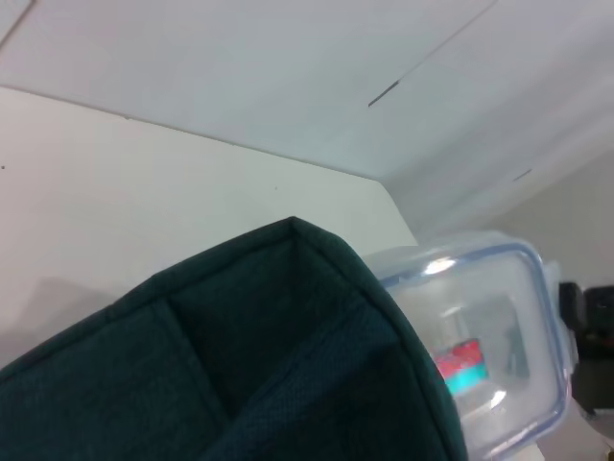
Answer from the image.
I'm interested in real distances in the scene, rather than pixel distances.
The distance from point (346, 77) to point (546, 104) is 0.498 m.
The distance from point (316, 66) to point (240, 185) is 0.131 m.
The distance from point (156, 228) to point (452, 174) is 0.721 m.
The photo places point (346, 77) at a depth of 0.567 m.
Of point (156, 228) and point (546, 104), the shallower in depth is point (156, 228).
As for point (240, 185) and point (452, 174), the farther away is point (452, 174).
